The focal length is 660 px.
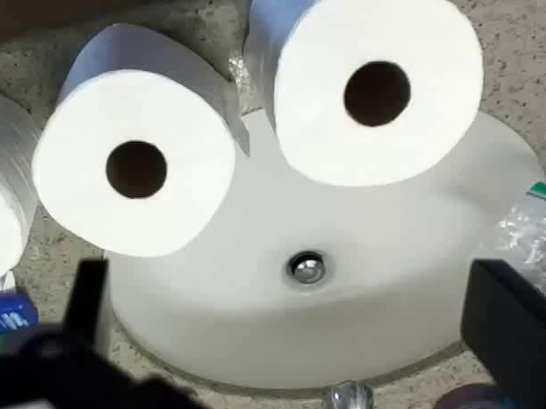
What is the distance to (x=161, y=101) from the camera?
0.40m

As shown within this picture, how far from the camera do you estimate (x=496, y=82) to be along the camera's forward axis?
0.57 m

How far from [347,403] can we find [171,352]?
0.18 metres

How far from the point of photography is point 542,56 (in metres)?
0.56

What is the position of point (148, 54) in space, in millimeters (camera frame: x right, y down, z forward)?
(-81, -98, 422)

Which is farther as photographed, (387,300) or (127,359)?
(387,300)

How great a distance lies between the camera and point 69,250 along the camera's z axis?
58.3 centimetres

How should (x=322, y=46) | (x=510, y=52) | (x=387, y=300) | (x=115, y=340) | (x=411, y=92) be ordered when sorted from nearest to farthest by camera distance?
(x=322, y=46) → (x=411, y=92) → (x=510, y=52) → (x=115, y=340) → (x=387, y=300)

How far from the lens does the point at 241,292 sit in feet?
2.24

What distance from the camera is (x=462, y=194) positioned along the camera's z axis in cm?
63.5

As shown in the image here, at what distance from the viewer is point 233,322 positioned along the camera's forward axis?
70.4 centimetres

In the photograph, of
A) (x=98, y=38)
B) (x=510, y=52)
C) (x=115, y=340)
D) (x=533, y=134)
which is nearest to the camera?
(x=98, y=38)

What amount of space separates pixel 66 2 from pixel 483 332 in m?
0.53

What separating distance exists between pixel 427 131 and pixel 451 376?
38.8 cm

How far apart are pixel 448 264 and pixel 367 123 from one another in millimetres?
291

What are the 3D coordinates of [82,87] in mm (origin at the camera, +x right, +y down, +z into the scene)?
(-116, -72, 388)

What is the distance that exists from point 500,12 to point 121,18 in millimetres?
286

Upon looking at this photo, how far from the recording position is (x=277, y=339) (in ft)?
2.38

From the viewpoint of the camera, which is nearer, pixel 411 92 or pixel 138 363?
pixel 411 92

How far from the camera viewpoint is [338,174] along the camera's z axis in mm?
451

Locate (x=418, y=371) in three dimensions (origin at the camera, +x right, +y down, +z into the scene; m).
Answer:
(0.151, 0.179, 0.738)

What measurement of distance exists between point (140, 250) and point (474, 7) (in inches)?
12.22

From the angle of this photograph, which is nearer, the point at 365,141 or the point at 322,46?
the point at 322,46
